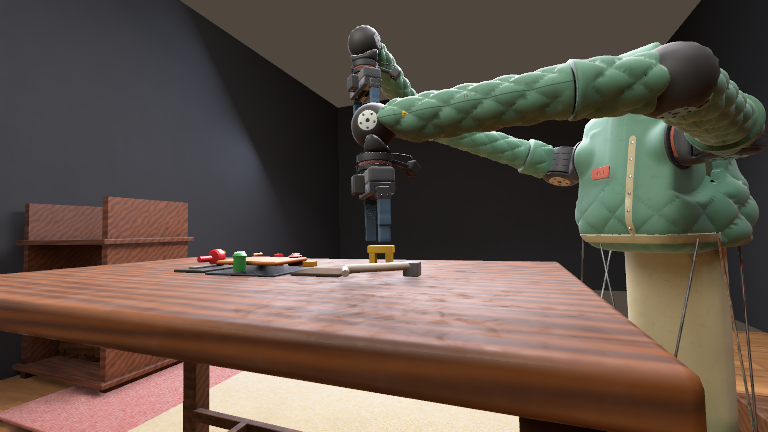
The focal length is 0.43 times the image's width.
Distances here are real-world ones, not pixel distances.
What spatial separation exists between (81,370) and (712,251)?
3.122 meters

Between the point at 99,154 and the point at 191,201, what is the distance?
2.900 ft

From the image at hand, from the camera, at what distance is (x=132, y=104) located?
2957 millimetres

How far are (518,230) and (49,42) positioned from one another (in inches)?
215.10

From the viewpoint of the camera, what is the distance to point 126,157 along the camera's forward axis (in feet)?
9.503

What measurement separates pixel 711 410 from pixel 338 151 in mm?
5968

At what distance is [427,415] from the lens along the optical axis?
158.9 cm

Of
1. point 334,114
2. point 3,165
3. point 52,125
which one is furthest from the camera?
point 334,114

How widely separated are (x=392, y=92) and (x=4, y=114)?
9.027 ft

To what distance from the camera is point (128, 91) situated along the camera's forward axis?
293.0 centimetres

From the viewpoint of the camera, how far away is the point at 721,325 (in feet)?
3.410

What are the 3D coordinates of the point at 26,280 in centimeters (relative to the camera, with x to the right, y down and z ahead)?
(-80.0, 14.4, 76.2)

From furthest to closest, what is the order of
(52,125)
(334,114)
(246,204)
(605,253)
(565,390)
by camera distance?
(334,114) → (605,253) → (246,204) → (52,125) → (565,390)

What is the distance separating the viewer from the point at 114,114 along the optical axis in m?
2.820

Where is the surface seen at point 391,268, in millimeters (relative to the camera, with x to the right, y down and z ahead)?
(14, 97, 630)

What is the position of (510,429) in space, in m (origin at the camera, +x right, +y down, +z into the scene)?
(0.544, 0.919, 1.465)

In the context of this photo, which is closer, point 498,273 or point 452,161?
point 498,273

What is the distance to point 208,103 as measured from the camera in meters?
3.700

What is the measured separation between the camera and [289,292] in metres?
0.544

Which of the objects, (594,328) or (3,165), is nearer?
(594,328)

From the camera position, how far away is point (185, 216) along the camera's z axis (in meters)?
2.372

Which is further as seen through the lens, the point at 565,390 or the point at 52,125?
the point at 52,125

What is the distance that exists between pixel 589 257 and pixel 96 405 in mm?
5428
